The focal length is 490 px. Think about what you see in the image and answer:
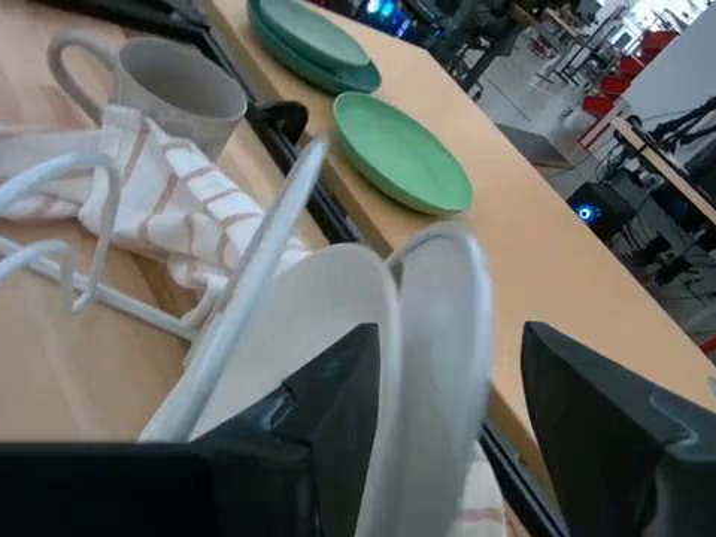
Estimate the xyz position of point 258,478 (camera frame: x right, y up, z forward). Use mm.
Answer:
(-9, -19, 46)

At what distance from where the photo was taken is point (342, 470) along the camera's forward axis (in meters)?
0.074

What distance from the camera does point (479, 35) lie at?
9.748 feet

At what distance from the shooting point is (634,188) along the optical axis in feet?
8.551

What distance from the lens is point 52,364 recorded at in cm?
30.0

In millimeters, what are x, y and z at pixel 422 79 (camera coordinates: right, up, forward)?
(154, 443, 1124)

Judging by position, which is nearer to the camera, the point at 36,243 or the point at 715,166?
the point at 36,243

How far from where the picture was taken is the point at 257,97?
1.958 ft

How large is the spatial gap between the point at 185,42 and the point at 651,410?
707mm

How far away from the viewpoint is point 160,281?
36.9 centimetres

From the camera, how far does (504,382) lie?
52.3 centimetres

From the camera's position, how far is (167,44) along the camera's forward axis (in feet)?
1.402

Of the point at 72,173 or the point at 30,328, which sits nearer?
the point at 30,328

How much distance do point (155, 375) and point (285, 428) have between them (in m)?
0.294

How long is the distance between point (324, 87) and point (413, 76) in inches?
16.45

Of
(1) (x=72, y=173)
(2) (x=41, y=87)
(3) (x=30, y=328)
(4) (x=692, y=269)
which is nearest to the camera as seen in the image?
(3) (x=30, y=328)

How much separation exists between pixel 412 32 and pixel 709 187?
5.875 feet

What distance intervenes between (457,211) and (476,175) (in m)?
0.265

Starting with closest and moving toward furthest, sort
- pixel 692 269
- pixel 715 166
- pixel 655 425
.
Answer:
pixel 655 425, pixel 715 166, pixel 692 269

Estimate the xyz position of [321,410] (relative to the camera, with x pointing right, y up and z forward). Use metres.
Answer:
(-0.005, -0.020, 0.068)

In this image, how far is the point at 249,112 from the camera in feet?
1.899

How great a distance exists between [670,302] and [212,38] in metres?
3.142
